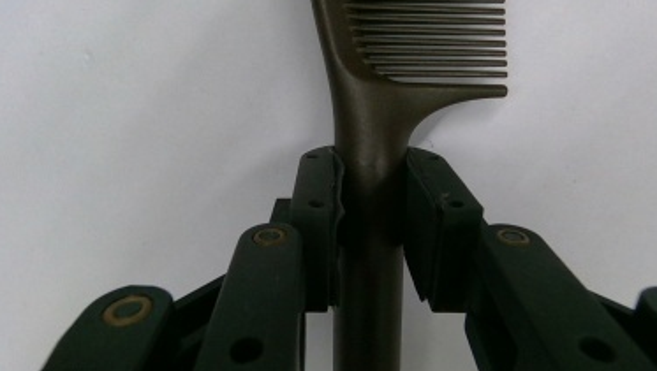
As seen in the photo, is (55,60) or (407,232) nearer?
(407,232)

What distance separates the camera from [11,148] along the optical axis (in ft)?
0.382

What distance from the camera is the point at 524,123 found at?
0.339ft

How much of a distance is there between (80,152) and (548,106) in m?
0.135

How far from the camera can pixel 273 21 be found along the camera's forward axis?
0.344ft

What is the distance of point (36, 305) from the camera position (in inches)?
4.88

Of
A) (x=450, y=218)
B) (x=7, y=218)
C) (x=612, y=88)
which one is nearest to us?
(x=450, y=218)

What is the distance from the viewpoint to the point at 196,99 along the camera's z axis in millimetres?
110

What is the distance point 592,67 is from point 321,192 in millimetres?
83

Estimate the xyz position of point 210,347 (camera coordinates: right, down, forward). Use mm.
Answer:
(-15, 21, 50)

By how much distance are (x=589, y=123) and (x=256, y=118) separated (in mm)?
93

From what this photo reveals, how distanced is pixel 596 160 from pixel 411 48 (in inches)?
2.46

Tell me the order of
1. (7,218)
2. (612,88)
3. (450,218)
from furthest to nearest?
(7,218) → (612,88) → (450,218)

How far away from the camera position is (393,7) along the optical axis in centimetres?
8.7

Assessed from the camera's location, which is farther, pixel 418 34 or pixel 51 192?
pixel 51 192

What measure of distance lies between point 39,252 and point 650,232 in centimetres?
18.2

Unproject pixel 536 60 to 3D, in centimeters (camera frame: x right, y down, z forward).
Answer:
(5.6, -3.4, 10.0)

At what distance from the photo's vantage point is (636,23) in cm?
9.7

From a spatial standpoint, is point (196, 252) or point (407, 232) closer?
point (407, 232)

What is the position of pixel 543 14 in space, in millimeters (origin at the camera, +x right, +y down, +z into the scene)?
(58, -46, 98)

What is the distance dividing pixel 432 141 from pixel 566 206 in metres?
0.043

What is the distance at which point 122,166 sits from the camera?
115 millimetres

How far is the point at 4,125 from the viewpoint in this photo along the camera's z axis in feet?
0.379
